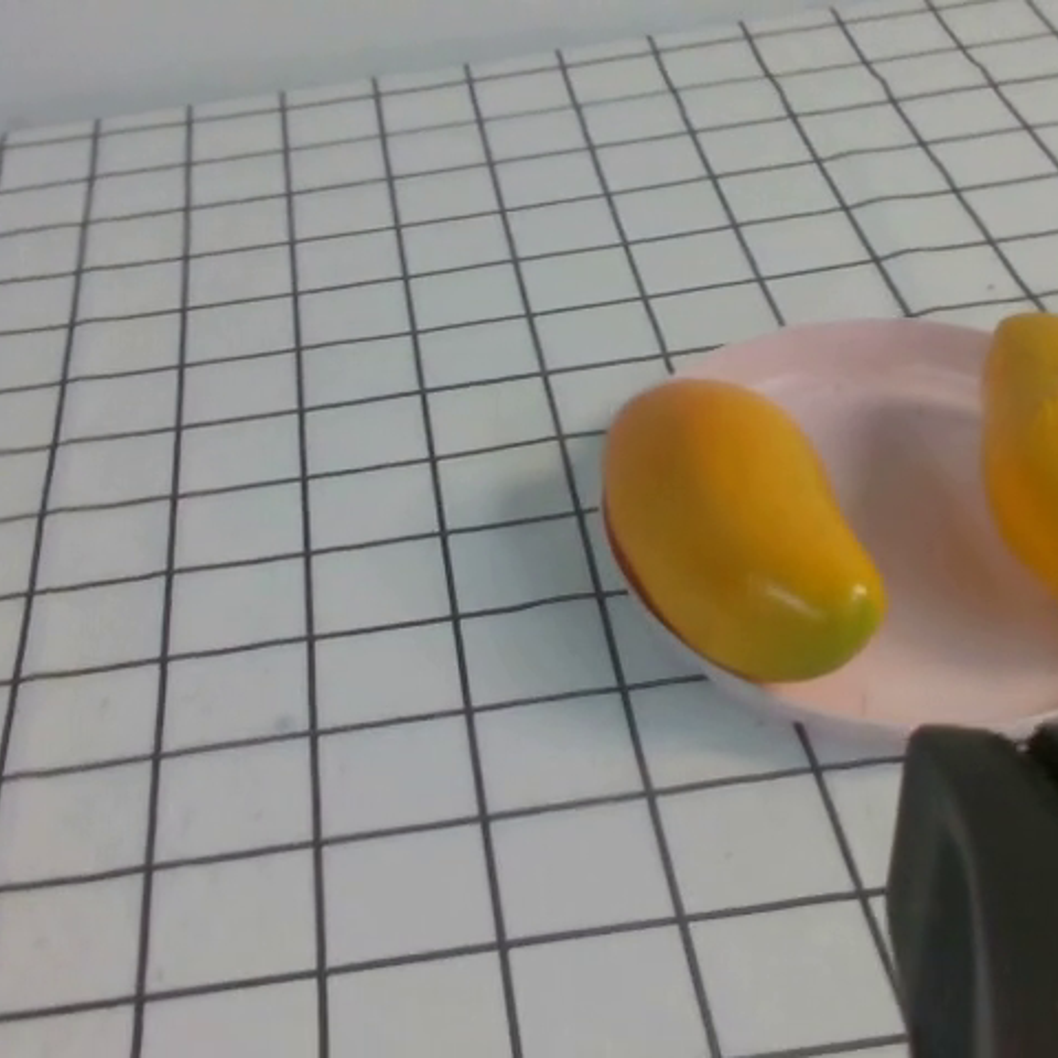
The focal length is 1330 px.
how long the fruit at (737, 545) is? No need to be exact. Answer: Physically, the fruit at (737, 545) is about 4 inches in length.
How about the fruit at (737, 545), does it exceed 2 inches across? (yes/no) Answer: Yes
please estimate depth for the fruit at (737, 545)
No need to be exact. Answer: The fruit at (737, 545) sits 15 inches from the camera.
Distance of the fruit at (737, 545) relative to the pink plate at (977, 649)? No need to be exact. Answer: The vector from the pink plate at (977, 649) to the fruit at (737, 545) has a length of 4 inches.
